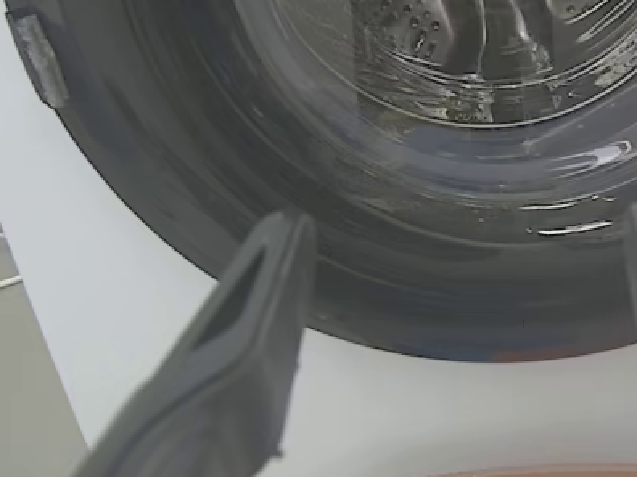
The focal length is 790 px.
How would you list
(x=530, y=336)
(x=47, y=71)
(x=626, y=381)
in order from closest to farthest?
(x=47, y=71)
(x=530, y=336)
(x=626, y=381)

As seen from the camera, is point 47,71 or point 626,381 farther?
point 626,381

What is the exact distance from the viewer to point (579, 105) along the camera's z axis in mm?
466

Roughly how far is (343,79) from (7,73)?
172 mm

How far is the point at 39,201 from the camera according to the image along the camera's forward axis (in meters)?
0.492

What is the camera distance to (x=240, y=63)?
1.439 ft

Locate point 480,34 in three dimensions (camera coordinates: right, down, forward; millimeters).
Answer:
(92, -121, 452)

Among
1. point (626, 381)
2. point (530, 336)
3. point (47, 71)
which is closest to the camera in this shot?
point (47, 71)

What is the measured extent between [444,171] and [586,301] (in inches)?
4.54

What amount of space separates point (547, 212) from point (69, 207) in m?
0.274

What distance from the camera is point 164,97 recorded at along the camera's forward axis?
421 millimetres

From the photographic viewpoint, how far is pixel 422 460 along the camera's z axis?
0.596 m

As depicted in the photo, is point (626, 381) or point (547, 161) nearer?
point (547, 161)

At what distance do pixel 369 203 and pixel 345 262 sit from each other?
0.120 feet

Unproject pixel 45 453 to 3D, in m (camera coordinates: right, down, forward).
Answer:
(-0.246, 0.198, 0.819)

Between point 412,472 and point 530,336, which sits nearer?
point 530,336

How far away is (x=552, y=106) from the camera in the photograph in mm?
470

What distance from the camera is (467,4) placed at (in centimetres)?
44.2

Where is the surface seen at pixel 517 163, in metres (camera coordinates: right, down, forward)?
(0.119, -0.046, 0.472)

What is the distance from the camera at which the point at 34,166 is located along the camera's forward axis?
1.570 feet

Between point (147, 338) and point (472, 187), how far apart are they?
22.9cm

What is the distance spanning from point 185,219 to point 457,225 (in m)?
0.149

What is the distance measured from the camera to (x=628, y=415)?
22.11 inches
